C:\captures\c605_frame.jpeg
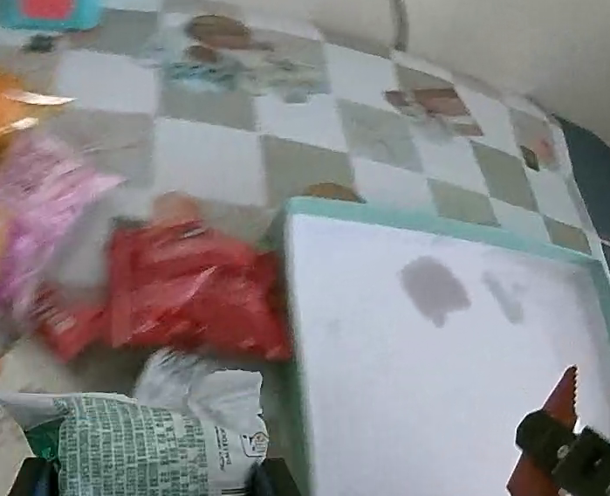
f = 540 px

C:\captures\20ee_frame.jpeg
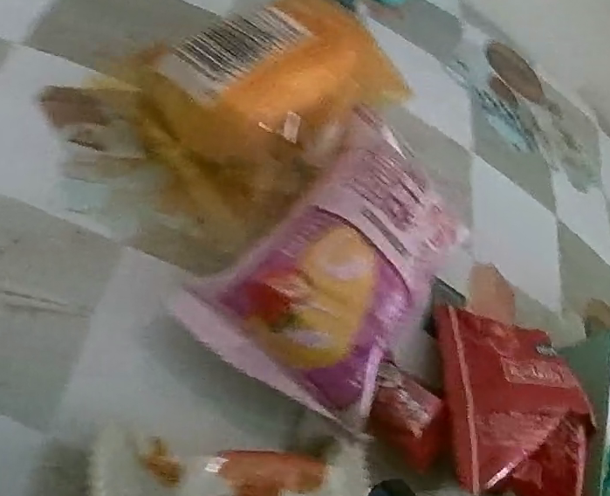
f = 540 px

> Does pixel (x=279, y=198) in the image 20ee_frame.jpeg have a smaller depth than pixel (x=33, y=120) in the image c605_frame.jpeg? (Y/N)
Y.
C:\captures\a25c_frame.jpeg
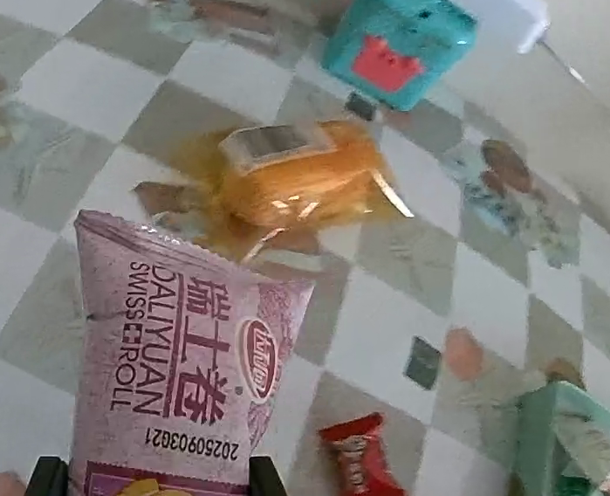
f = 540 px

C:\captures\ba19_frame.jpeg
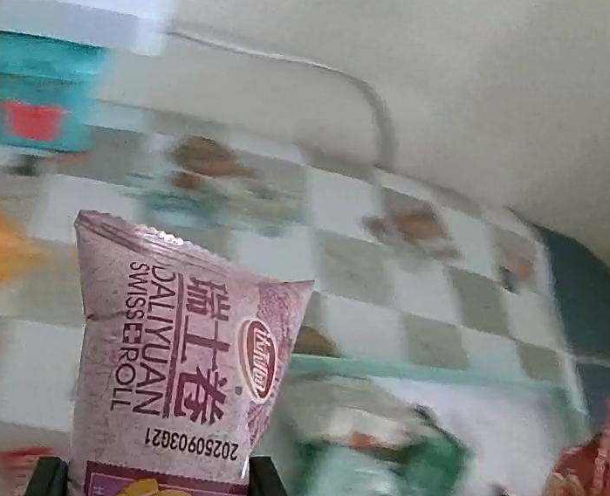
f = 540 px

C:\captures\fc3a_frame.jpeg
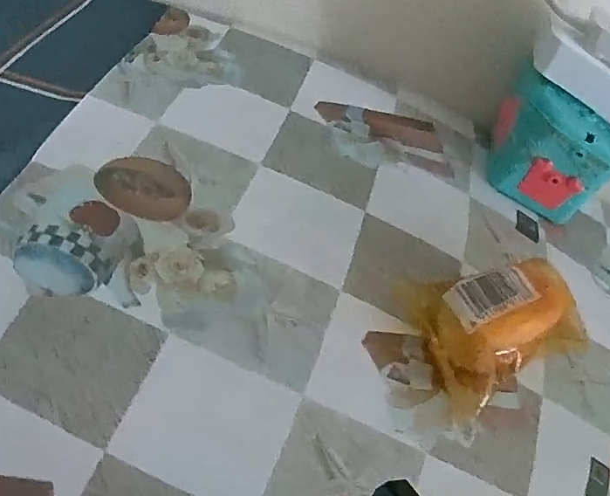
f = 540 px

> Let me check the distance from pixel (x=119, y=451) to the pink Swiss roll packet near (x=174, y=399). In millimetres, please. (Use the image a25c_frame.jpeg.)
15 mm.
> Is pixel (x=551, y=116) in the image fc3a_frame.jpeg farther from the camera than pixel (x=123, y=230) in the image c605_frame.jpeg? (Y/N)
Y.
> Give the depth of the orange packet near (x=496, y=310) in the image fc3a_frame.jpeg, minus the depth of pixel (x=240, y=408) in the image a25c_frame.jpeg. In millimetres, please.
142 mm.
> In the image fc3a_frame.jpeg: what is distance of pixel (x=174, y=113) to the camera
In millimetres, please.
318 mm.
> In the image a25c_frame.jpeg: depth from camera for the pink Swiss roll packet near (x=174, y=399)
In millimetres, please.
101 mm.
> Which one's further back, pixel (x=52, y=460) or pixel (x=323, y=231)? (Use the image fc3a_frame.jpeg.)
Pixel (x=323, y=231).
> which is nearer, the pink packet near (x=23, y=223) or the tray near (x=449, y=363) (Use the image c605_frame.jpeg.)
The pink packet.
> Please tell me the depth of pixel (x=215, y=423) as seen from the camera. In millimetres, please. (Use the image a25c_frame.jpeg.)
103 mm.
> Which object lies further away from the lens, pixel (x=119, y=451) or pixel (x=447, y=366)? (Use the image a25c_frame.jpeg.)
Pixel (x=447, y=366).
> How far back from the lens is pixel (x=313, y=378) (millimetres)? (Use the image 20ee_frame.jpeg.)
141 mm.
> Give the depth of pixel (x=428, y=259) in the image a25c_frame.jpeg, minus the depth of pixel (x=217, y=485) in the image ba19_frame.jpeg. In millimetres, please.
211 mm.
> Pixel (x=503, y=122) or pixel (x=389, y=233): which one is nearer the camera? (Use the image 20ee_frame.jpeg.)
Pixel (x=389, y=233).
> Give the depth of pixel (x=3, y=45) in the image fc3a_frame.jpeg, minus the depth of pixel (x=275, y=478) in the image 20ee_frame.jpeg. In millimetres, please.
199 mm.
